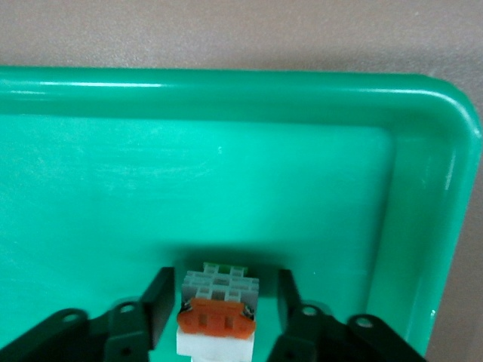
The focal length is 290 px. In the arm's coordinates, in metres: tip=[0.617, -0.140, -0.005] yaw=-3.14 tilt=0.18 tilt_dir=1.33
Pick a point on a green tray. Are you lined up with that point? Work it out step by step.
Green tray: pixel (334, 177)
Spot straight below the gripper: (225, 294)
Gap right in the image ≈ 0.056 m
Gap up in the image ≈ 0.068 m
Image right, in the arm's axes = (cos(yaw), sin(yaw)) = (cos(-3.14), sin(-3.14)) = (-1.000, -0.002)
Image up, in the arm's axes = (-sin(yaw), cos(yaw)) = (0.002, -1.000)
Move = gap right · image right + gap up · image up = 0.056 · (-1.000, -0.002) + 0.068 · (0.002, -1.000) = (-0.056, -0.068) m
Target = tip + move = (0.617, -0.140) + (-0.056, -0.068) = (0.561, -0.208) m
Length of the move = √((-0.056)² + (-0.068)²) = 0.088 m
Lined up (within 0.02 m)? 0.088 ≥ 0.02, so no
